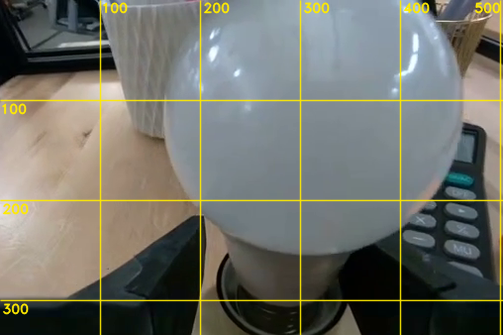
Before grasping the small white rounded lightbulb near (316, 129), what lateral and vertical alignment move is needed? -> Slide 0.2 cm right and 4.5 cm up.
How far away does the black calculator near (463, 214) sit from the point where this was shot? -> Roughly 18.2 cm from the viewpoint.
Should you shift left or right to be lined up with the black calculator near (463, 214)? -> The black calculator near (463, 214)? right.
